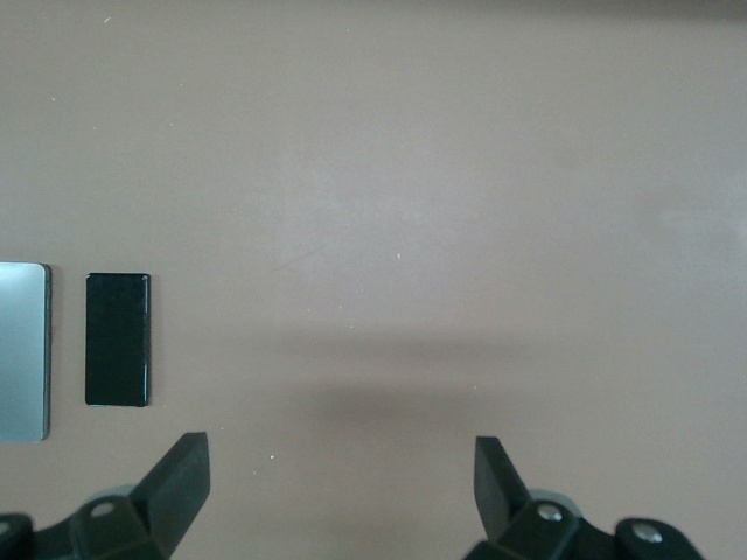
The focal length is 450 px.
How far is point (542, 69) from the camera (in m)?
0.522
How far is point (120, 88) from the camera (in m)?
0.520
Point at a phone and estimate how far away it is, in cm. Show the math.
Location: (118, 298)
Edge pixels: (117, 273), (117, 405)
Span in the image = 405 - 273 = 132 px
True span ≈ 15.6 cm
Depth = focal length * true span / span in the image = 450 * 15.6 / 132 = 53.2 cm
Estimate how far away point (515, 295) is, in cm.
53.3
